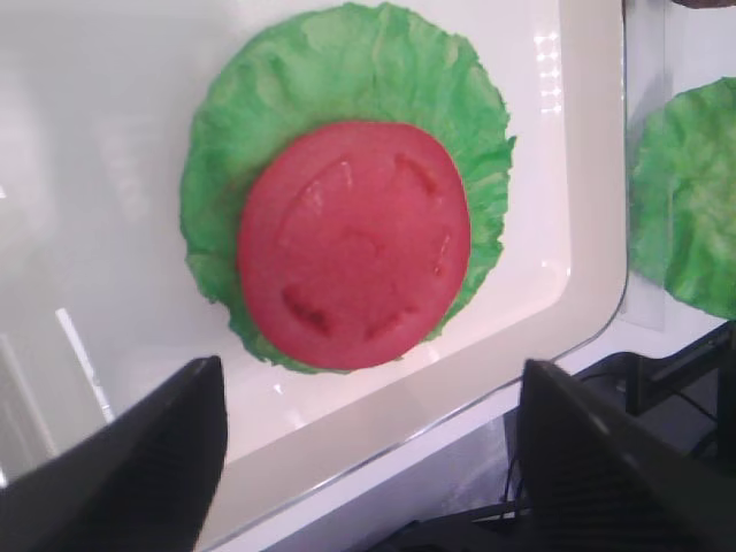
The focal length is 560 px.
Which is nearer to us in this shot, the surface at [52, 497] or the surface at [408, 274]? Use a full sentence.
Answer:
The surface at [52, 497] and the surface at [408, 274] differ in depth, and the closer of them is the surface at [52, 497].
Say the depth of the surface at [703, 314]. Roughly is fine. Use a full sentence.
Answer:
The surface at [703, 314] has a depth from the camera of 14 in.
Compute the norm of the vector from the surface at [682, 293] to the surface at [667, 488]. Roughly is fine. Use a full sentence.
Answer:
The distance separating the surface at [682, 293] and the surface at [667, 488] is roughly 11 in.
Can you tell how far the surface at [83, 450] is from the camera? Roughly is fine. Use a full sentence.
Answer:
The estimated depth of the surface at [83, 450] from the camera is 3 in.
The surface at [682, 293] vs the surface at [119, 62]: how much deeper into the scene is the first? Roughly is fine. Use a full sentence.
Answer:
The camera's distance to the surface at [682, 293] is greater than its distance to the surface at [119, 62] by 6 in.
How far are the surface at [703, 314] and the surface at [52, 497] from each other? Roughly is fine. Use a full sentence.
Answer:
Measured point to point, the surface at [703, 314] and the surface at [52, 497] are 15 in apart.
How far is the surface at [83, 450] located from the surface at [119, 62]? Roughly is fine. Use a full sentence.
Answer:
The Euclidean distance from the surface at [83, 450] to the surface at [119, 62] measures 4 in.
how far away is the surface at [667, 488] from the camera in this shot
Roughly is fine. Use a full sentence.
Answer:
Along the camera's viewing axis, the surface at [667, 488] is 3 in out.
